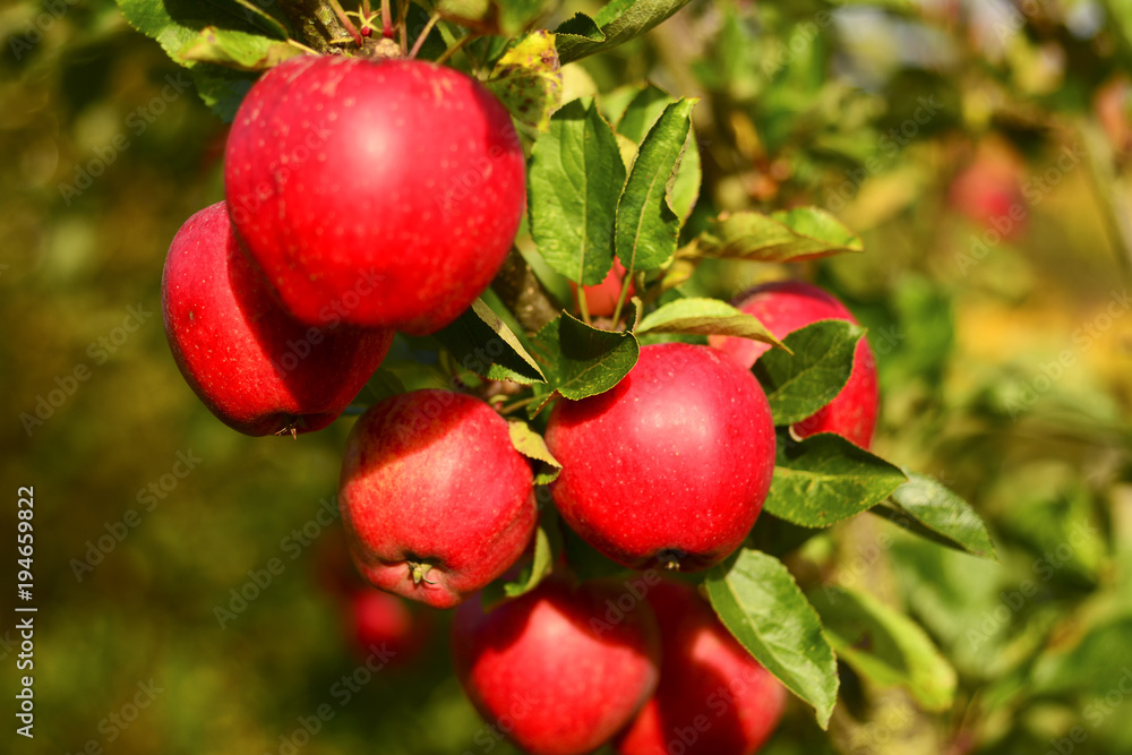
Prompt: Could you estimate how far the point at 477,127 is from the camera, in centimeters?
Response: 30.8 cm.

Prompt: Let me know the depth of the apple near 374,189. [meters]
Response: 0.297 m.

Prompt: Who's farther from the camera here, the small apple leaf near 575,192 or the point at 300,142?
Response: The small apple leaf near 575,192.

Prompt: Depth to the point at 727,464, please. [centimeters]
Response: 36.5 cm.

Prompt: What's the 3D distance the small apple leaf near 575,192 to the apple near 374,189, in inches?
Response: 4.0 in.

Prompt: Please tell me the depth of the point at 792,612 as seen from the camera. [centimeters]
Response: 39.7 cm.

